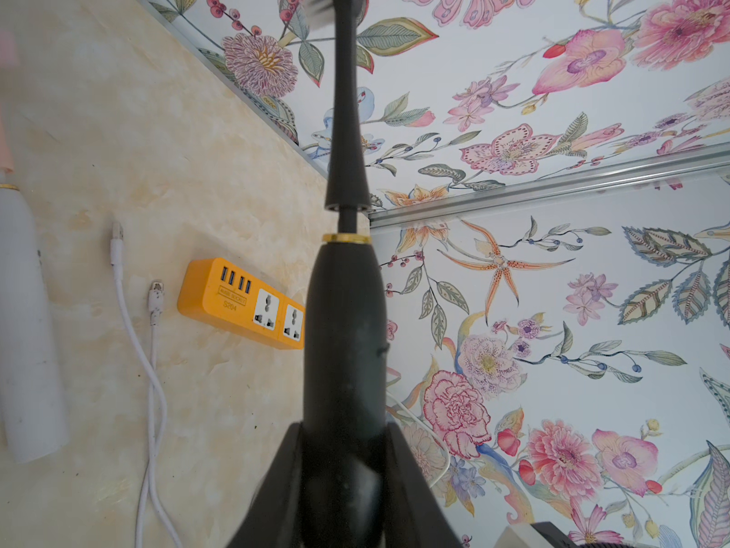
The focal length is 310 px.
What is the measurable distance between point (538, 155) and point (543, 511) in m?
0.61

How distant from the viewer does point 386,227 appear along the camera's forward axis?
79.5cm

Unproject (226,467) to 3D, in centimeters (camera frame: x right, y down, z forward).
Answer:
(-13.3, 17.3, 28.9)

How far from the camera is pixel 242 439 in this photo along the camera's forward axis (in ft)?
1.02

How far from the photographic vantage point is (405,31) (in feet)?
1.06

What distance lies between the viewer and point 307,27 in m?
0.31

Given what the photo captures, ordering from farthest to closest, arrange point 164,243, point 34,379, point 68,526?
point 164,243 > point 68,526 > point 34,379

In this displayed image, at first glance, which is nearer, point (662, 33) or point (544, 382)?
point (662, 33)

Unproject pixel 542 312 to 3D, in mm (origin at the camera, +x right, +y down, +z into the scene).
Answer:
(354, 72, 645)

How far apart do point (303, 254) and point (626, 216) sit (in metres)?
0.62

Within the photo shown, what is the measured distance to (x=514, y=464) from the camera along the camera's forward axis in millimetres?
618

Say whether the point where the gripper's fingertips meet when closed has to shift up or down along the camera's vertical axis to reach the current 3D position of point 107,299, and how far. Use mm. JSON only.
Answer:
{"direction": "up", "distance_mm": 32}

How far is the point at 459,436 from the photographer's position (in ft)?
2.16

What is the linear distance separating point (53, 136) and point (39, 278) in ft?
0.30

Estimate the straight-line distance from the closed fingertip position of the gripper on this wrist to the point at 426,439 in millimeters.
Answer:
664

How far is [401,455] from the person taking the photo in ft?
0.23

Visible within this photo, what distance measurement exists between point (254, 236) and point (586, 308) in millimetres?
623

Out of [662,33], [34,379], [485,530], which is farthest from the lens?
[485,530]

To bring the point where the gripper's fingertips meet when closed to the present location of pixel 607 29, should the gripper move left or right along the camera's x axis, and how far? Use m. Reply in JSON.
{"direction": "right", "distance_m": 0.264}

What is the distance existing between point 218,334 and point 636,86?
59.1cm

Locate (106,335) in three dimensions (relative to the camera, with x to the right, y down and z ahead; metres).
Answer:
(-0.181, 0.040, 0.203)

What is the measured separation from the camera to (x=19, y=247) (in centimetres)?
15.2

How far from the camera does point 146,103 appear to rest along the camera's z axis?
24.2 cm

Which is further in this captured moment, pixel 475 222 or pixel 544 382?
pixel 475 222

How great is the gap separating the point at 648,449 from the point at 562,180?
1.536ft

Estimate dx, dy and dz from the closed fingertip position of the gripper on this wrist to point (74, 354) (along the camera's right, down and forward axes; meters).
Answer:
(-0.181, 0.000, 0.090)

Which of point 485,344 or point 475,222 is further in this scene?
point 475,222
